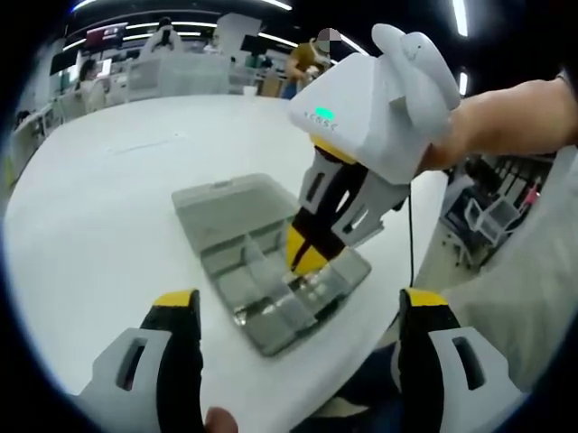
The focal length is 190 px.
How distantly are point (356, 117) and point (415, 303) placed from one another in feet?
0.31

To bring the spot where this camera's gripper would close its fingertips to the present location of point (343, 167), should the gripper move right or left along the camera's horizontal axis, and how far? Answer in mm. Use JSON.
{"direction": "right", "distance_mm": 37}

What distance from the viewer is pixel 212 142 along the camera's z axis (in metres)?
0.43

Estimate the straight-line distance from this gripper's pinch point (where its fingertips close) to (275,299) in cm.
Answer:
9.2

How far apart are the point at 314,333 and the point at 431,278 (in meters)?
1.78

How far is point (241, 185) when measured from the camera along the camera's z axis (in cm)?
30.3

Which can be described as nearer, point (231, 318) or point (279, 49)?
point (231, 318)

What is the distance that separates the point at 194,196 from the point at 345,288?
236 millimetres

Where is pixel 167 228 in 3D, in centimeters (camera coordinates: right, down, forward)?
(-18.0, 2.5, 22.1)

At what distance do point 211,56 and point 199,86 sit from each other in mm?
209

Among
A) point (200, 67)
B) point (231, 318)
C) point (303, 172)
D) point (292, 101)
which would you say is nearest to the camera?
point (292, 101)

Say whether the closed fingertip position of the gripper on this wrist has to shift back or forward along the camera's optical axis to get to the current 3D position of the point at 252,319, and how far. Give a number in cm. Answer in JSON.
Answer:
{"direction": "forward", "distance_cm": 5.3}

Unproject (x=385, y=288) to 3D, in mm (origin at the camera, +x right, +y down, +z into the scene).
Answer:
(135, 120, 258)

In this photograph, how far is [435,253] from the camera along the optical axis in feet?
5.62

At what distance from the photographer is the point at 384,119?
0.06m

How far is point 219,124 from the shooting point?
1.760 ft

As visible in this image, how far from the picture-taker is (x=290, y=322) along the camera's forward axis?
18.7 cm

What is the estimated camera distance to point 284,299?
175 mm

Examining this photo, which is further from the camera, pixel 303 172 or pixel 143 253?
pixel 303 172

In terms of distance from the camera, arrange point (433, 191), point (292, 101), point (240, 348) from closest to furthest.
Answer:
point (292, 101) → point (240, 348) → point (433, 191)

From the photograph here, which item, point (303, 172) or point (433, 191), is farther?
point (433, 191)

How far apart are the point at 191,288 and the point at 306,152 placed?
0.46m

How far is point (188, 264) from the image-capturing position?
0.20m

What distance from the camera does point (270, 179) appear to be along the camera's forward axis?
32.1 cm

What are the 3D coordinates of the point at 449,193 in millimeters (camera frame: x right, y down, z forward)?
(2279, -255, 2216)

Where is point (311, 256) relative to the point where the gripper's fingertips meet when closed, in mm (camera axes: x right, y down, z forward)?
(14, -10, 40)

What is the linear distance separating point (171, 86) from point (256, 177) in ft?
3.31
